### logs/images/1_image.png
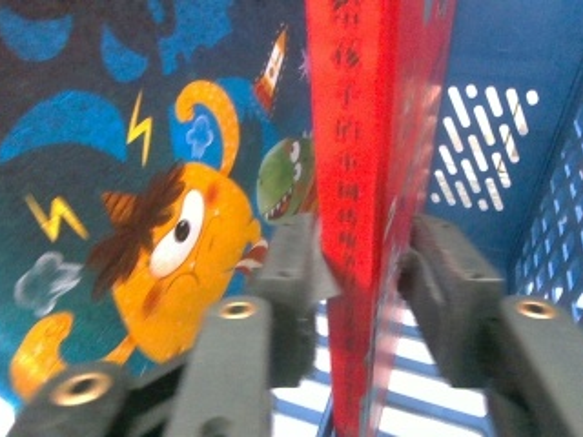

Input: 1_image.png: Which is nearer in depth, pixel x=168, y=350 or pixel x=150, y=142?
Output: Pixel x=150, y=142.
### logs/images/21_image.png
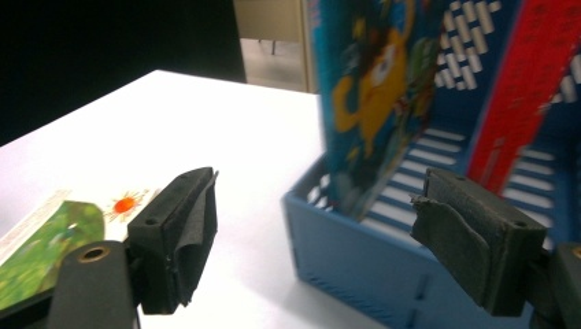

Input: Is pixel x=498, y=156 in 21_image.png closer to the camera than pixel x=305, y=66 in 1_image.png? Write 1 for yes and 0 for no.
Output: 1
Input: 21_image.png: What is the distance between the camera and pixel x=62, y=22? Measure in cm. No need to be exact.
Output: 102 centimetres.
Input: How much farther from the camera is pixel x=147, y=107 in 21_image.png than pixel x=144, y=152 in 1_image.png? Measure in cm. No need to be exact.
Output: 36 centimetres.
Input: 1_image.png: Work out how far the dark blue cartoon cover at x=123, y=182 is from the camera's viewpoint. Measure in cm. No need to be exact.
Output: 13 centimetres.
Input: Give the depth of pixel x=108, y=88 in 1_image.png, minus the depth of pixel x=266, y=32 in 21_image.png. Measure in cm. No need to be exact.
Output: -167 centimetres.
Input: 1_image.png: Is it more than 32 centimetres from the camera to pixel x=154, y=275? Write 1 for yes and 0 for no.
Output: 0
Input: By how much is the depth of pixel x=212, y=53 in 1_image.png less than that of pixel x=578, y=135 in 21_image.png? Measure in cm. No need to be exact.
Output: 14 centimetres.
